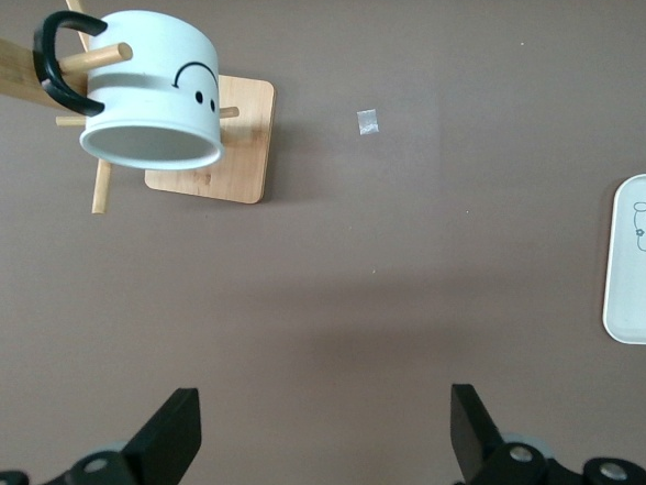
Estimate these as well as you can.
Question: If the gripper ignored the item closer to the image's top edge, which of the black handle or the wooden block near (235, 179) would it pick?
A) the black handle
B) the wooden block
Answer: B

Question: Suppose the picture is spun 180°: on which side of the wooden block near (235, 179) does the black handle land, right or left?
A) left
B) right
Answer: B

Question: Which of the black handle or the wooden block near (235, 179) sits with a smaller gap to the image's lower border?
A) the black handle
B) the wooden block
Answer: B

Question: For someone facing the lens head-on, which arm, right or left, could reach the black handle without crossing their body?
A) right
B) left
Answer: A

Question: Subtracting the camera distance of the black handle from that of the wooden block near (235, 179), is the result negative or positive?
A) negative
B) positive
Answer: B

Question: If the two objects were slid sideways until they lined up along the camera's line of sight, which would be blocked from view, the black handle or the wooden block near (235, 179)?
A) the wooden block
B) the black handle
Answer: A

